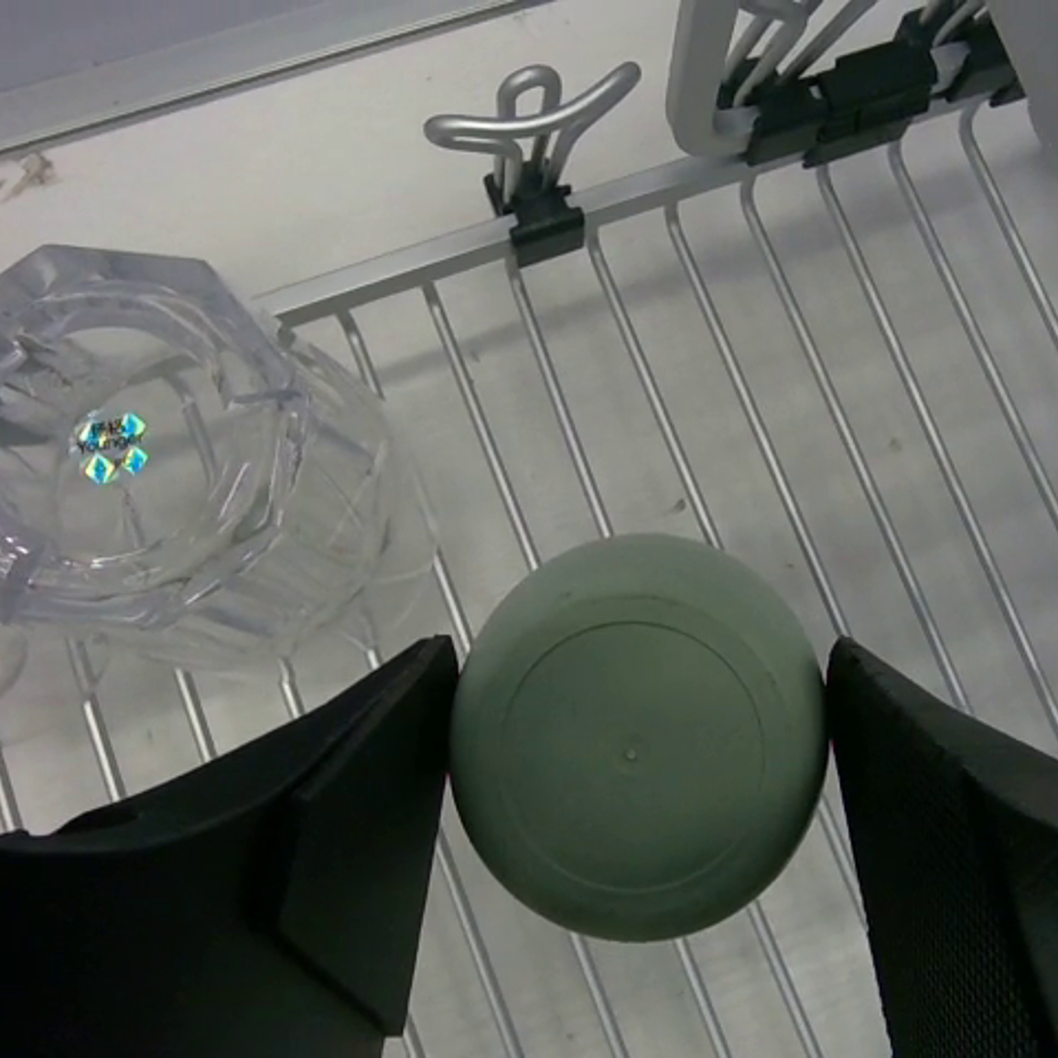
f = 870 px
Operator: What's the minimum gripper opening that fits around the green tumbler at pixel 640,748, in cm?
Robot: I'd put it at 5.4cm.
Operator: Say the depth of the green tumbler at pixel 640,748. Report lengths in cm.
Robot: About 12.0cm from the camera.
